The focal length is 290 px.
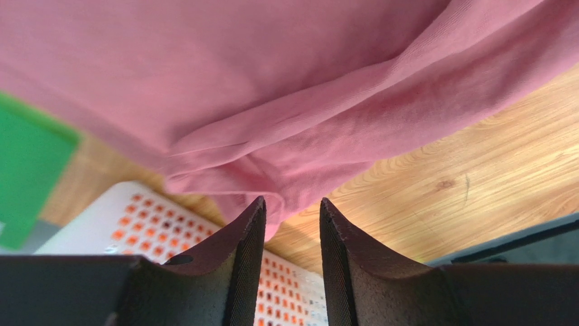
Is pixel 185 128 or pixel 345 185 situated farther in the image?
pixel 345 185

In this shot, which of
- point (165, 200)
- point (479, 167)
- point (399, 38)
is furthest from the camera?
point (165, 200)

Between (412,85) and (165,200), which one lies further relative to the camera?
(165,200)

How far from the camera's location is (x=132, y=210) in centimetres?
23.7

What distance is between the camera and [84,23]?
0.17 metres

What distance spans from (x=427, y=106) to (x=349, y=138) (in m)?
0.05

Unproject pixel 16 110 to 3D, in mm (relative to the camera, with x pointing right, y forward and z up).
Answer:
(-206, 216, 41)

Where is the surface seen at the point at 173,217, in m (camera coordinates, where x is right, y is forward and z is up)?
(-0.108, 0.263, -0.046)

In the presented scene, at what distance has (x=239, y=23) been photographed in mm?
165

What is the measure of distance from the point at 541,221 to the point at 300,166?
24.6 centimetres

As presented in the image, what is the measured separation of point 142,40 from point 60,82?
0.07 m

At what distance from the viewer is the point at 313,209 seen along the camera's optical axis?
0.935 ft

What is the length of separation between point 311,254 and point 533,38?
28.2 cm

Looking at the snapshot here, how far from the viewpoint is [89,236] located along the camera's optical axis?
20.3 cm

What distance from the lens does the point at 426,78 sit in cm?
16.8

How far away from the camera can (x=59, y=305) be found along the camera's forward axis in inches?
1.16

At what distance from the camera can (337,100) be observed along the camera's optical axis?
17.5 cm
